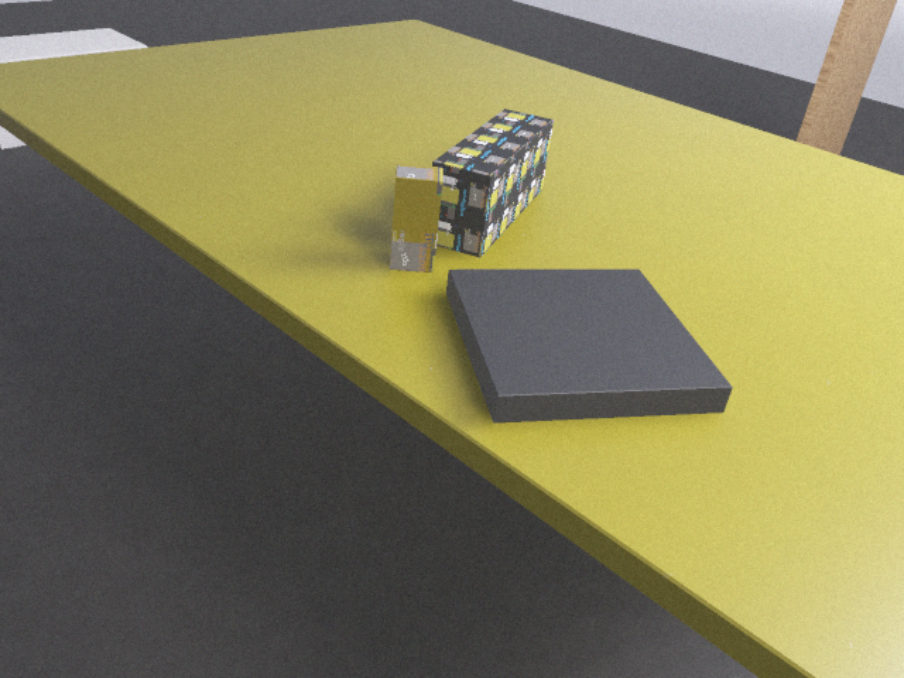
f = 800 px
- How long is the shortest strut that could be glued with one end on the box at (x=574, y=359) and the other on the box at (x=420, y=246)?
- 4.4 centimetres.
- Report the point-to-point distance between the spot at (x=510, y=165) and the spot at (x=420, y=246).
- 15.5 centimetres.
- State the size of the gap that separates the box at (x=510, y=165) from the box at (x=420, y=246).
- 2.7 centimetres.
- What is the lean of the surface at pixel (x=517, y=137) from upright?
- 90°.
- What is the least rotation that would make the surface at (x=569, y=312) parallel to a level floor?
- 0°.
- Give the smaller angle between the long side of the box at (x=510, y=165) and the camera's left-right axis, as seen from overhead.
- 67°.
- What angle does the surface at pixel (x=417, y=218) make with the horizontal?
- 90°.
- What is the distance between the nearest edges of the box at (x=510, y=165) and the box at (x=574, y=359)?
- 7.8 centimetres.
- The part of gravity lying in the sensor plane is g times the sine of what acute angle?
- 57°.
